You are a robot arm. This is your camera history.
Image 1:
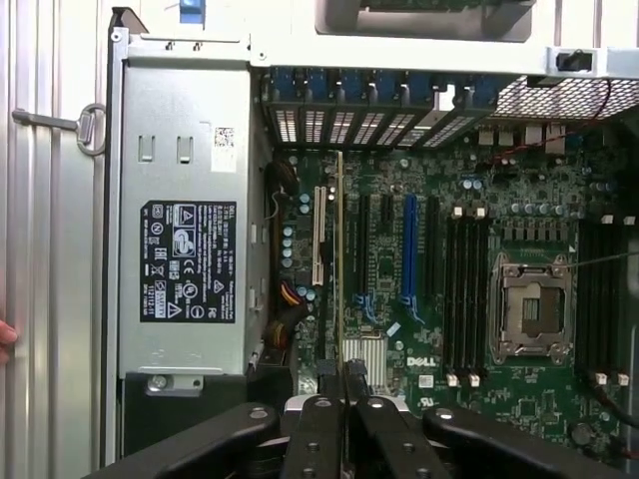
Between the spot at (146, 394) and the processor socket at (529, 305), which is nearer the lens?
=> The spot at (146, 394)
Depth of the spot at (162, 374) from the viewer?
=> ~210 millimeters
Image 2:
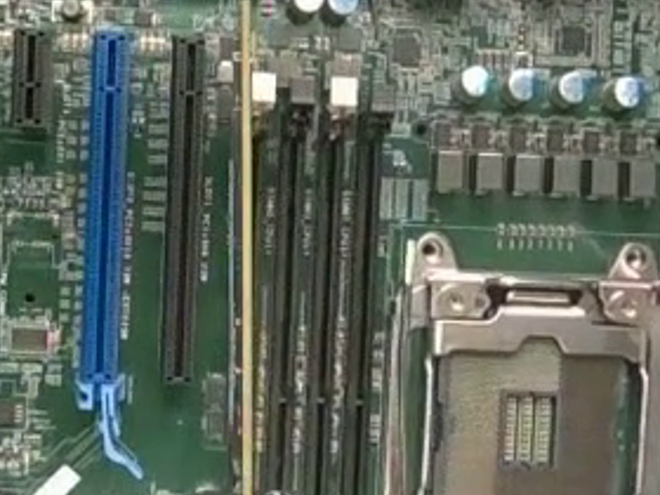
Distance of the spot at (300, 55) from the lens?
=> ~250 millimeters
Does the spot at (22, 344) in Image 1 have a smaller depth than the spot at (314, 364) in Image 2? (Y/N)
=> N
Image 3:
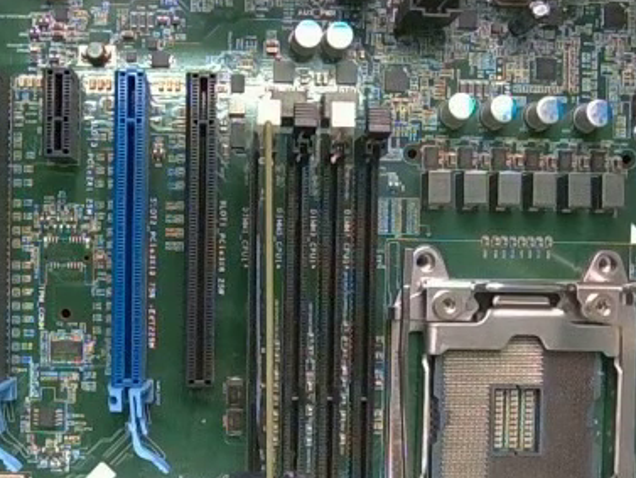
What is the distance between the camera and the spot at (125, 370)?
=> ~184 millimeters
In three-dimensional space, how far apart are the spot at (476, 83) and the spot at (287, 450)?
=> ~125 millimeters
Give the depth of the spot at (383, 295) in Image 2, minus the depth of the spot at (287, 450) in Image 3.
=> 60 millimeters
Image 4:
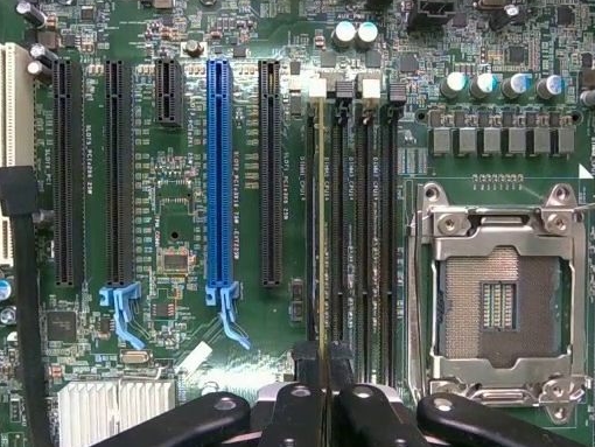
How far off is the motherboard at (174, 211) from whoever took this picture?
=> ~191 millimeters
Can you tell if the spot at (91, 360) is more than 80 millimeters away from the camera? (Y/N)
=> Y
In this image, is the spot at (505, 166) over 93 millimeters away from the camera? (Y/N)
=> Y
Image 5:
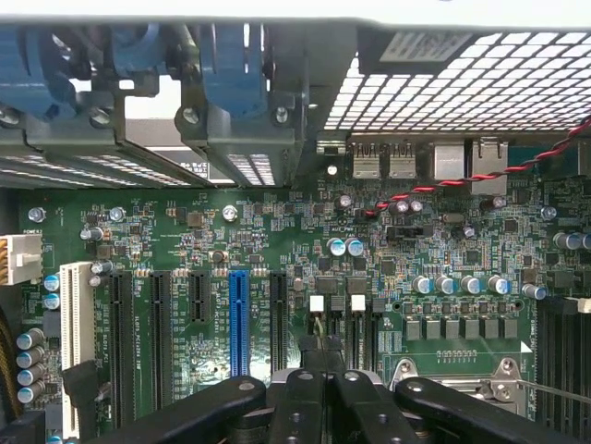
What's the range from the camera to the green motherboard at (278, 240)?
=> ~193 millimeters
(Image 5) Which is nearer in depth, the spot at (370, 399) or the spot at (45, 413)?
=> The spot at (370, 399)
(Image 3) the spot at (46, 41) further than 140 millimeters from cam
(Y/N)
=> Y
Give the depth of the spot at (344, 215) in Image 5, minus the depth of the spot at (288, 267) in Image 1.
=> -162 millimeters
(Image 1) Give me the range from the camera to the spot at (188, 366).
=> ~209 millimeters
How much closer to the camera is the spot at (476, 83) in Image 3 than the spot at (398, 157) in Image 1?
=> 147 millimeters
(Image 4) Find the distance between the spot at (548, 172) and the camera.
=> ~195 millimeters
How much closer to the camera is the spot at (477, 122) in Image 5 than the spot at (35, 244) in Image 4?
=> 41 millimeters
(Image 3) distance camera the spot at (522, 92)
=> ~214 millimeters
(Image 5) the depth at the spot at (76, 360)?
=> ~177 millimeters
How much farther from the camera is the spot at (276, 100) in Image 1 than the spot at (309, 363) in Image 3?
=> 47 millimeters
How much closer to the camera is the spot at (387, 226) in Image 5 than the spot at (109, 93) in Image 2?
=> 39 millimeters
